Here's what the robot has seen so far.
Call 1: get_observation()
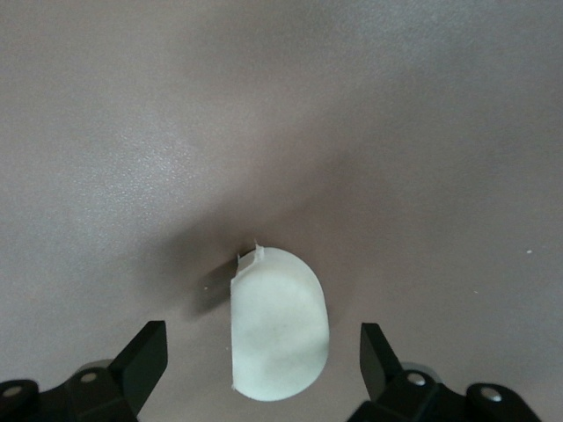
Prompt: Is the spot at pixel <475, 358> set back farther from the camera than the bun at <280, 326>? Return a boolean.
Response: True

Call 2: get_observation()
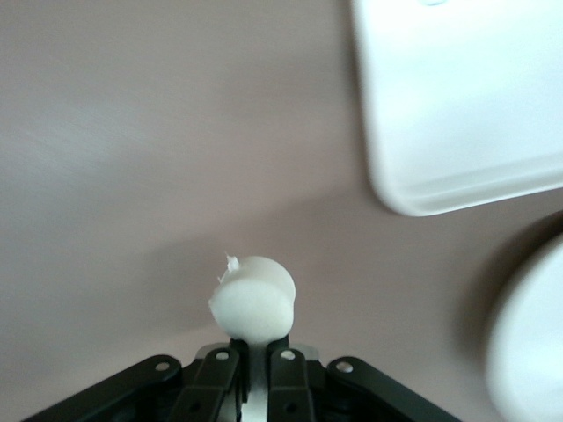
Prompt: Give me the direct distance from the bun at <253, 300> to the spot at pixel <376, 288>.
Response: 0.140 m

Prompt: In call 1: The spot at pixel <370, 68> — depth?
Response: 0.138 m

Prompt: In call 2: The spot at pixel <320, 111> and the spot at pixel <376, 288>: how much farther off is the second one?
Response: 0.039 m

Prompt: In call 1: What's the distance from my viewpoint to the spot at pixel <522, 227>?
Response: 0.162 m

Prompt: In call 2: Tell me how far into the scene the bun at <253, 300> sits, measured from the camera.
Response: 0.123 m

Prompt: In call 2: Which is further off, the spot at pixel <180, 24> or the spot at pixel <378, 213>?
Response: The spot at pixel <378, 213>

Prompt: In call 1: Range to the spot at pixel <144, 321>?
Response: 0.164 m

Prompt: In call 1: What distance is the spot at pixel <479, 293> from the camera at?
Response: 0.171 m

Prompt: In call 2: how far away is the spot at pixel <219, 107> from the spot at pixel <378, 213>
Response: 0.118 m

